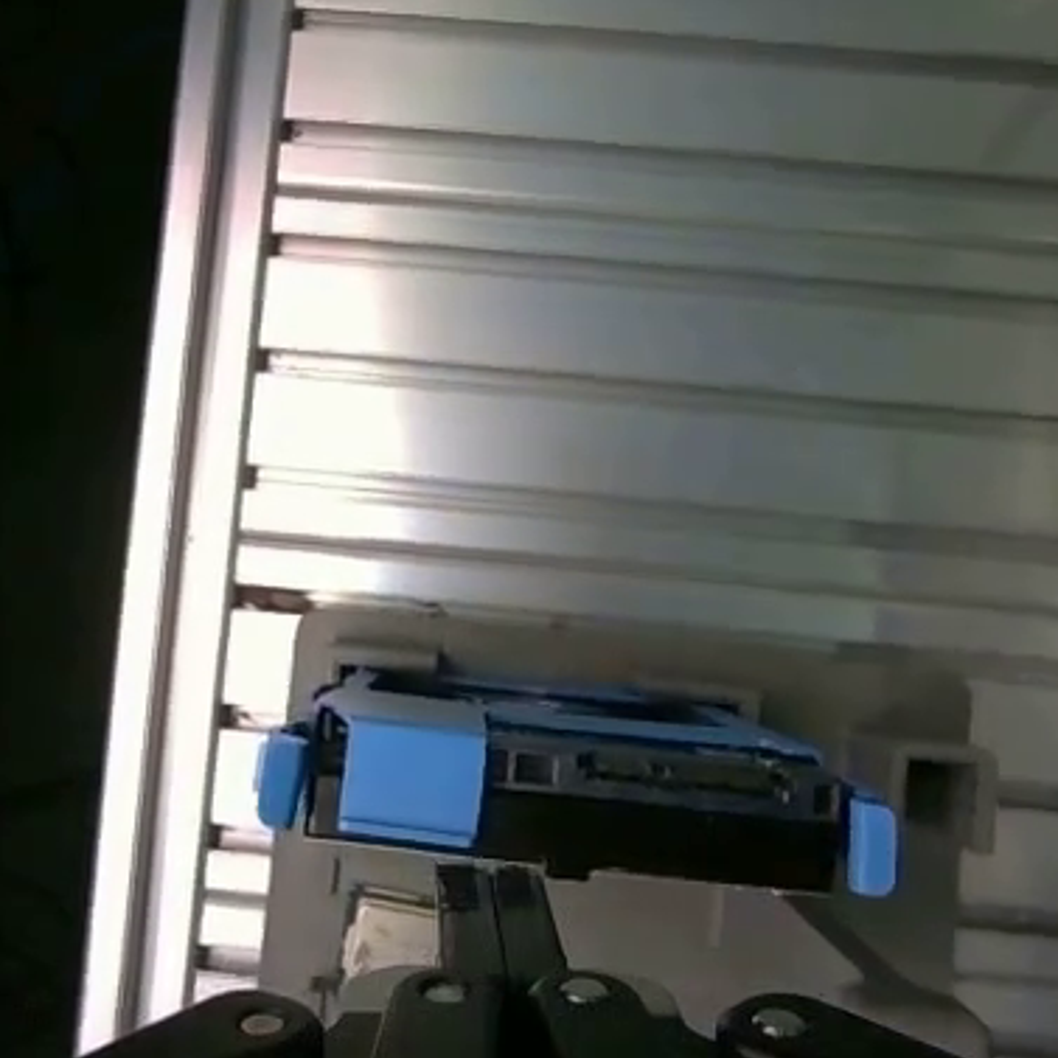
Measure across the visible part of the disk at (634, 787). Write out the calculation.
True size ≈ 11.3 cm
Edges: (263, 751), (889, 813)
Apparent size = √((889 − 263)² + (813 − 751)²) = 629 px
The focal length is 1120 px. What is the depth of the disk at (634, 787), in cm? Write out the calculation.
Distance = focal length × true size ÷ apparent size = 1120 × 11.3 ÷ 629 = 20.1 cm
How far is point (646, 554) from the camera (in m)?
0.364
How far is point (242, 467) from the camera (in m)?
0.375
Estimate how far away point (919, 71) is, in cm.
36.8
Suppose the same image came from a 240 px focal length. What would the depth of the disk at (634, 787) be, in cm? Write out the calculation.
Distance = focal length × true size ÷ apparent size = 240 × 11.3 ÷ 629 = 4.3 cm
